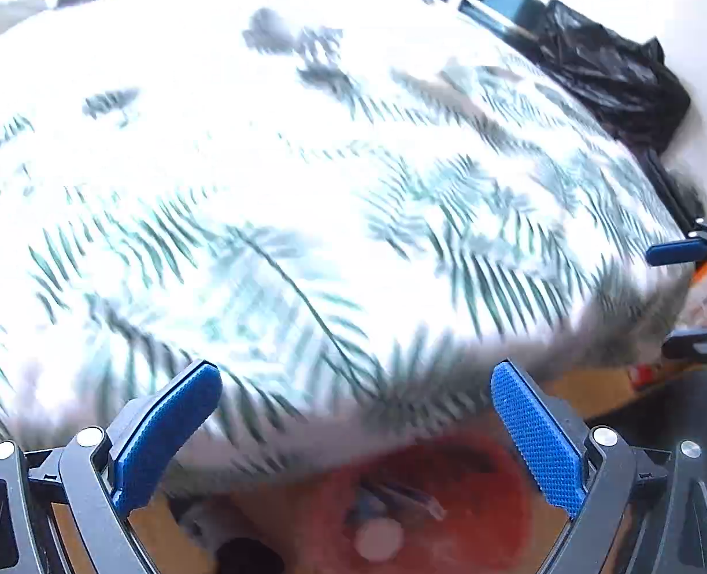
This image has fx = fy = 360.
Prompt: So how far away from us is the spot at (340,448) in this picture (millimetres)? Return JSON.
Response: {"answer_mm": 188}

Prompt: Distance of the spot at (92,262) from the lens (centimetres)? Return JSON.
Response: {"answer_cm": 16.4}

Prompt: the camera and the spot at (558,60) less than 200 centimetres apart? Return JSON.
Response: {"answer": true}

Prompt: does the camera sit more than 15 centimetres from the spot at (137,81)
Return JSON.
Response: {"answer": true}

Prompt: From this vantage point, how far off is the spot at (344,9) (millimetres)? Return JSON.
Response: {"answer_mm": 489}

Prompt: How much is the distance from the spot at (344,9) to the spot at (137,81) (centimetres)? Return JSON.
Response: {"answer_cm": 41.2}

